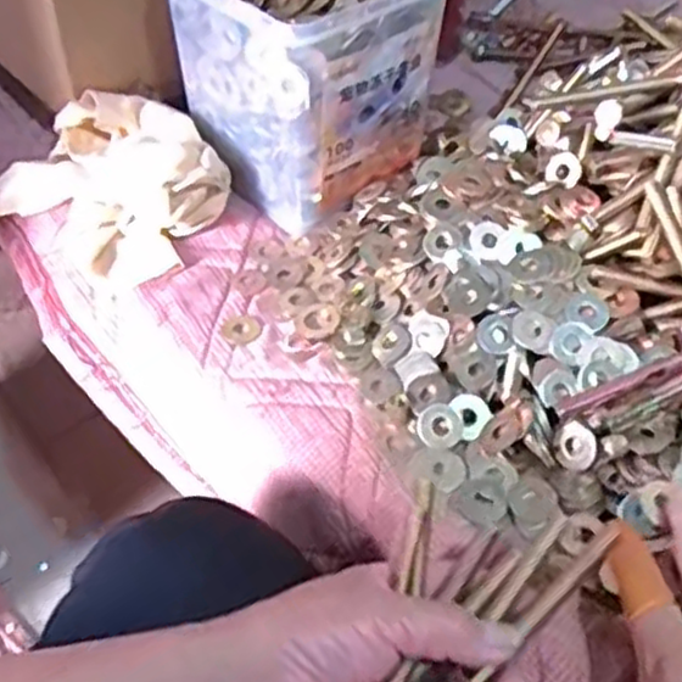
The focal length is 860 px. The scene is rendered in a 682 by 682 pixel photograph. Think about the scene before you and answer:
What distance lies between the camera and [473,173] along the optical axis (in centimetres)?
57.2

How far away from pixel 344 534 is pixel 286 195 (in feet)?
0.782

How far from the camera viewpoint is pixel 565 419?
1.542 ft

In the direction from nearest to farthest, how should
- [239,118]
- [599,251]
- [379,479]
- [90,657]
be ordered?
[90,657] → [379,479] → [599,251] → [239,118]

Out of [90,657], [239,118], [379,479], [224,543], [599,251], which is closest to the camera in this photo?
[90,657]

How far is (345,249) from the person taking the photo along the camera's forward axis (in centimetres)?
58.0

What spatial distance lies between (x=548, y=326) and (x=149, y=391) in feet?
0.824

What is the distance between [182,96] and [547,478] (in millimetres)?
372

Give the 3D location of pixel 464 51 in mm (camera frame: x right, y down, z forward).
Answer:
(108, -254, 745)

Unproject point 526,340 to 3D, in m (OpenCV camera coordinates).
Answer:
(0.106, -0.001, 0.496)

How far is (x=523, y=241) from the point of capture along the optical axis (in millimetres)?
532

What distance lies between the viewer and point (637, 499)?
1.423ft

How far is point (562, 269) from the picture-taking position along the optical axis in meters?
0.516

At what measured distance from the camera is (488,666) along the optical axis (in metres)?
0.361

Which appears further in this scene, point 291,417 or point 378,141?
point 378,141

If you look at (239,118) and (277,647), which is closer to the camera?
(277,647)

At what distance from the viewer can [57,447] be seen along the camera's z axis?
103.0 cm

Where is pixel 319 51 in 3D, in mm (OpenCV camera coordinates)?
(-13, -174, 511)

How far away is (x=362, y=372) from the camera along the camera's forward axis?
1.700 feet

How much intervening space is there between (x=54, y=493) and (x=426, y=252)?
2.122ft

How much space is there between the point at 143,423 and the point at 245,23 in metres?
0.259

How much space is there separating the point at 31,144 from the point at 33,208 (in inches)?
2.14

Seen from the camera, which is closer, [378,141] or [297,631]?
[297,631]
